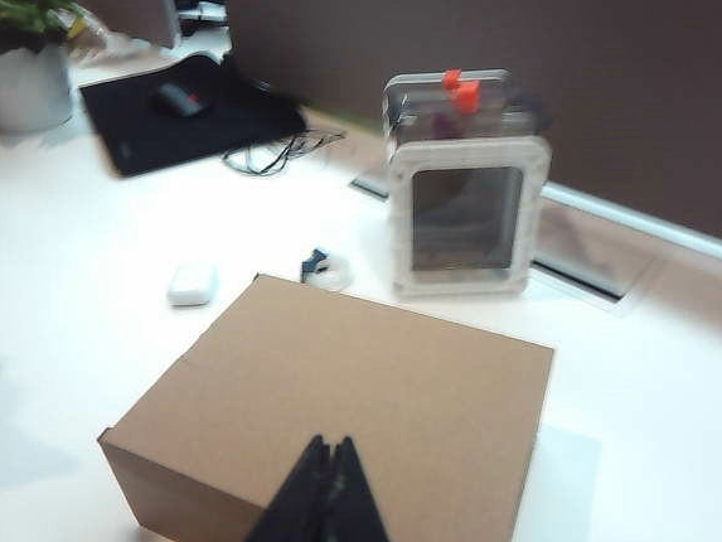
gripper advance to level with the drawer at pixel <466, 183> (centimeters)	40
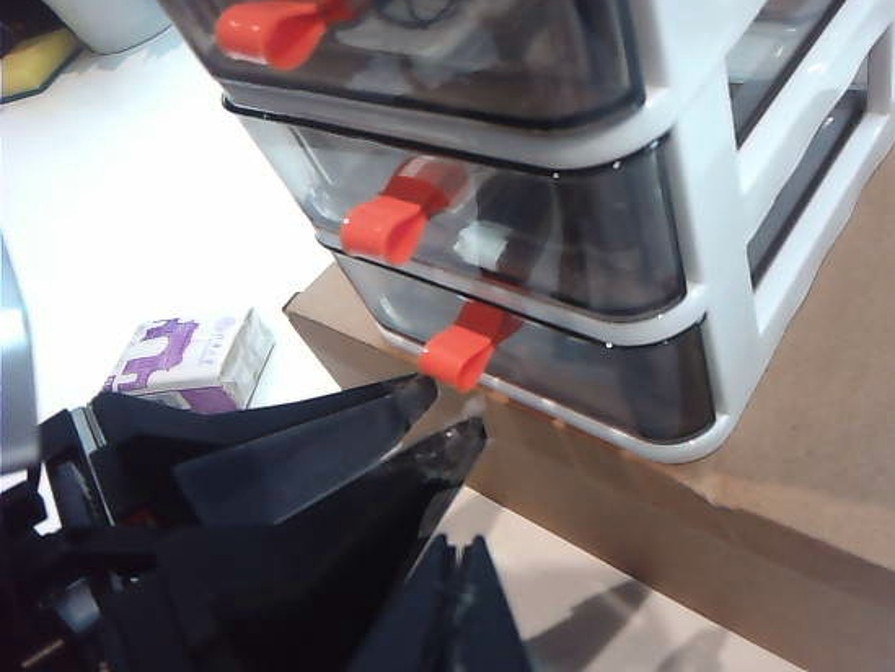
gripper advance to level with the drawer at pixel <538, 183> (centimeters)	8
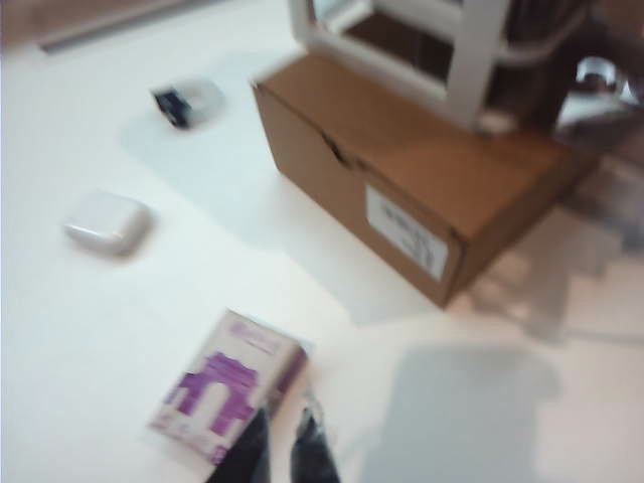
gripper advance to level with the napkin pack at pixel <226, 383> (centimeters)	11
